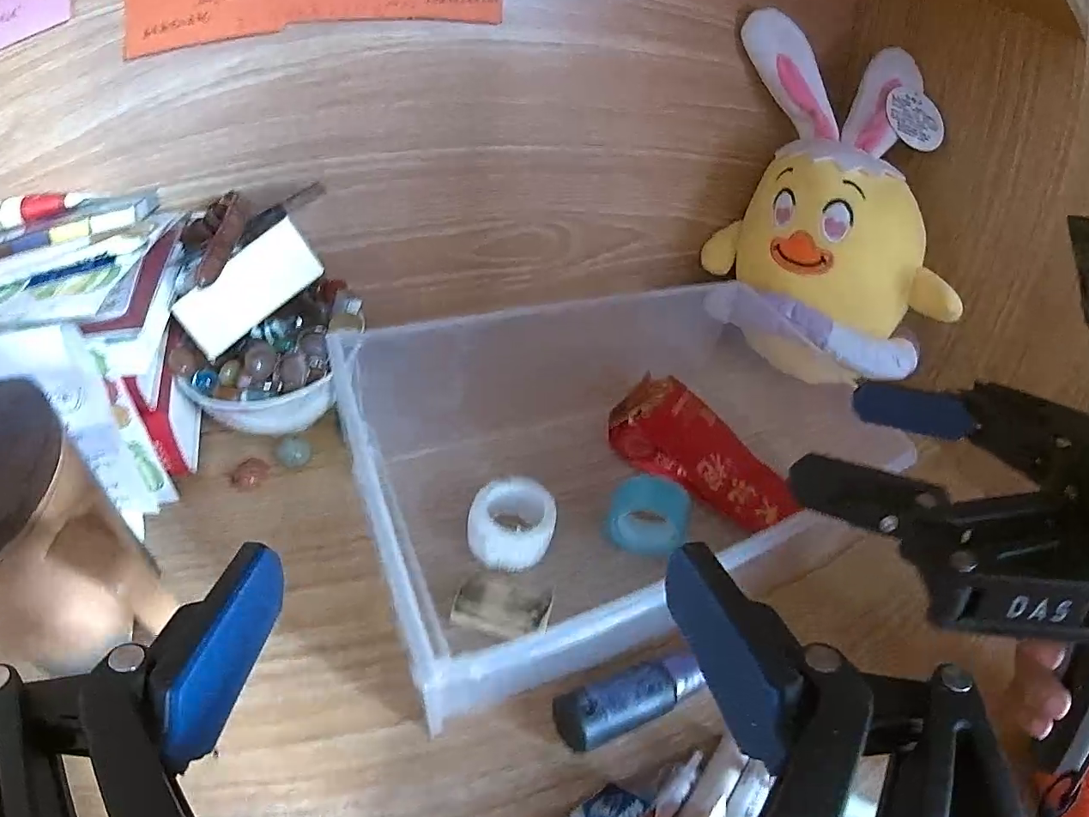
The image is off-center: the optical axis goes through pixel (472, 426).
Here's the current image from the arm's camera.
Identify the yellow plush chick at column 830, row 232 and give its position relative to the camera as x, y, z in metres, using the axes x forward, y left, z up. (0.272, -0.230, 0.113)
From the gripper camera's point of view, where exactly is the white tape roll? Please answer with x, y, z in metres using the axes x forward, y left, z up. (0.211, -0.017, -0.056)
